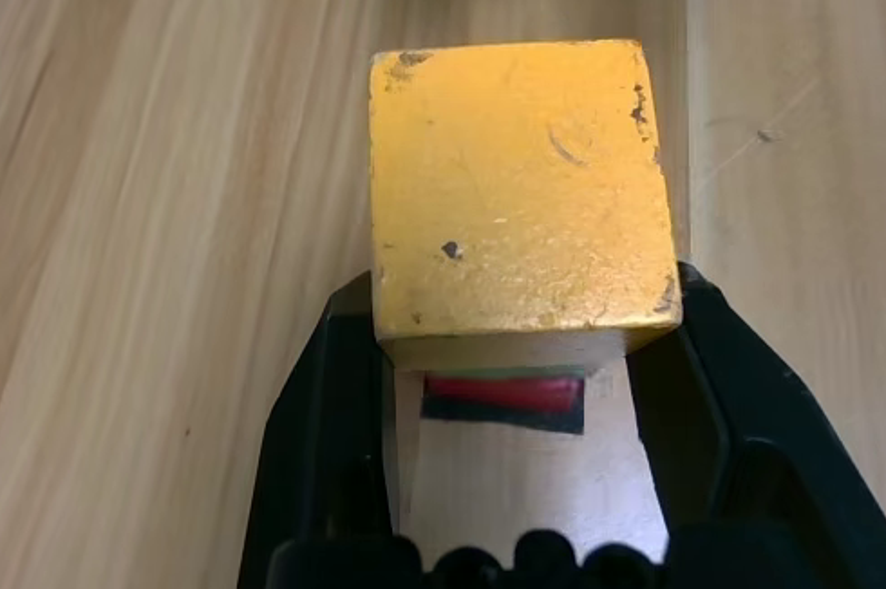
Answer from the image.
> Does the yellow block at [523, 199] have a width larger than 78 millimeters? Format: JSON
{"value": false}
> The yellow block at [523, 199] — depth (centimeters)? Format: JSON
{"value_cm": 9.8}
